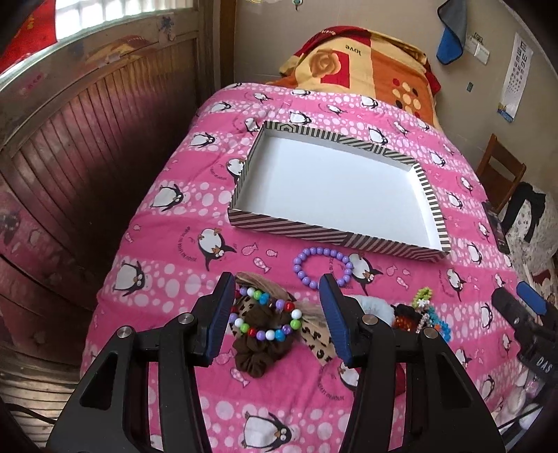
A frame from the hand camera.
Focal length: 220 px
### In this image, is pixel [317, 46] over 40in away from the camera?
no

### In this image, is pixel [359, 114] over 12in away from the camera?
yes

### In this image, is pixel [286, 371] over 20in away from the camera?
no

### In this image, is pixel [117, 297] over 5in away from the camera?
yes

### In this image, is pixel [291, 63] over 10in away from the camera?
yes

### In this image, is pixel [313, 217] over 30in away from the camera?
no

